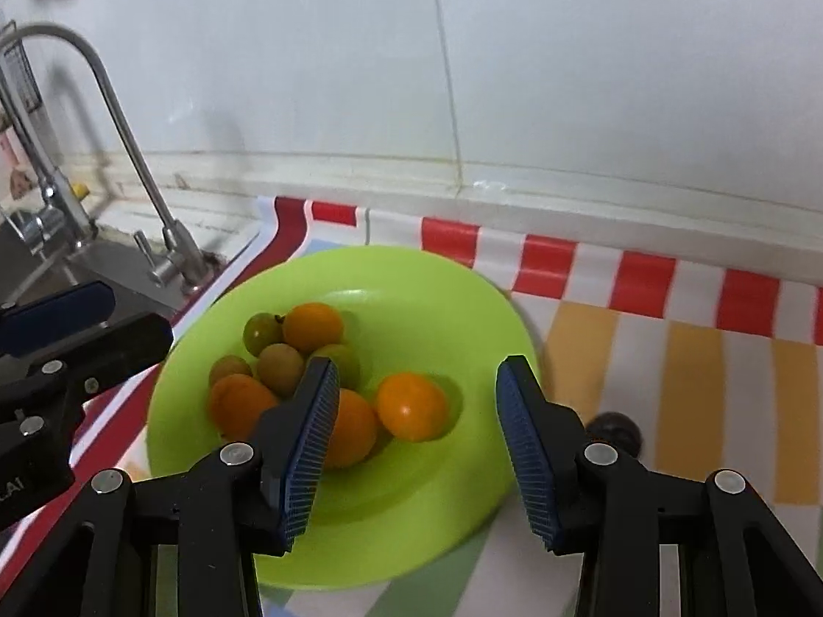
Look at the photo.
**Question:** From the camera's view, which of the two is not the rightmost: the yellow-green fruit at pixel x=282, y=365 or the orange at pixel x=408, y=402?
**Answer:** the yellow-green fruit

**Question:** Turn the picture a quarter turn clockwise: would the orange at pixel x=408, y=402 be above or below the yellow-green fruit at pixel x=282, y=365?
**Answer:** below

